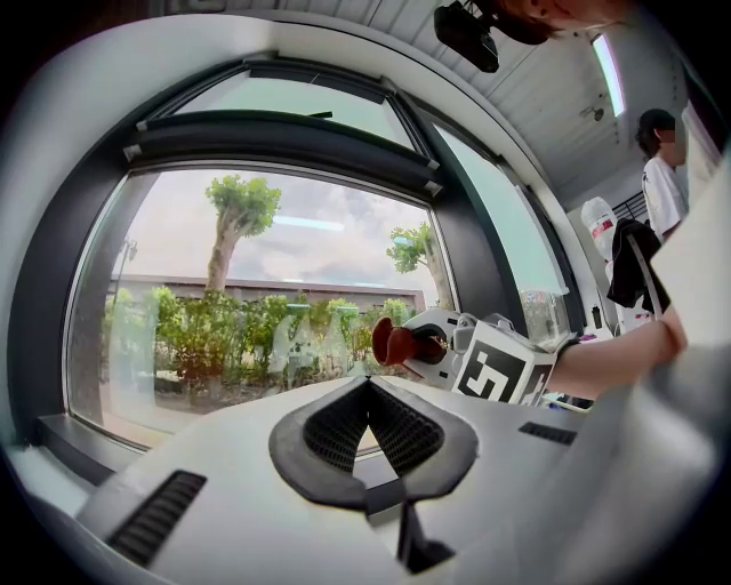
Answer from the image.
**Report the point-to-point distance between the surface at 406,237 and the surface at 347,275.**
It's about 0.193 m.

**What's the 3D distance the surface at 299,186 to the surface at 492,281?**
They're about 0.473 m apart.

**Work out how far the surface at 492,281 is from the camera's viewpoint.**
The surface at 492,281 sits about 0.312 m away.

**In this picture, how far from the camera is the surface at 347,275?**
About 0.344 m.

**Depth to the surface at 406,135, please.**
0.517 m, roughly.

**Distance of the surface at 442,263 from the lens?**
It's roughly 0.430 m from the lens.

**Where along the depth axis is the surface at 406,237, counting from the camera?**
That's 0.425 m.

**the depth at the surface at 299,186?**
0.351 m from the camera.

